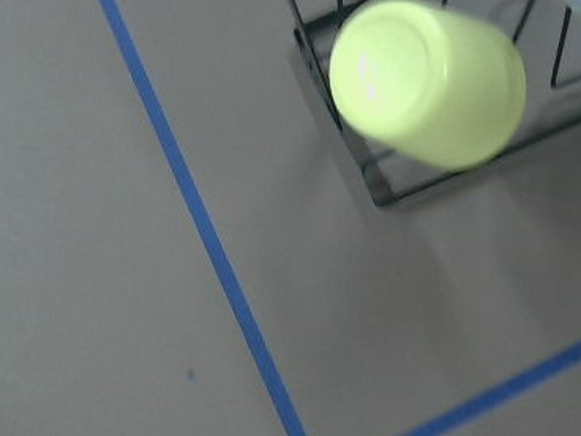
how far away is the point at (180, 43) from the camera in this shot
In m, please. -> 0.500m.
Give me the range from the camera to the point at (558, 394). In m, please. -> 0.408m.
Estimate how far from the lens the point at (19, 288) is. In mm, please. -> 485mm.
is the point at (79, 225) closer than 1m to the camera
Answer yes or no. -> Yes.
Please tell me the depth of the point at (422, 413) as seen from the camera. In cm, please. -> 42.0cm.
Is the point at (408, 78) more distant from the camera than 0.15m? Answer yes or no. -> Yes.
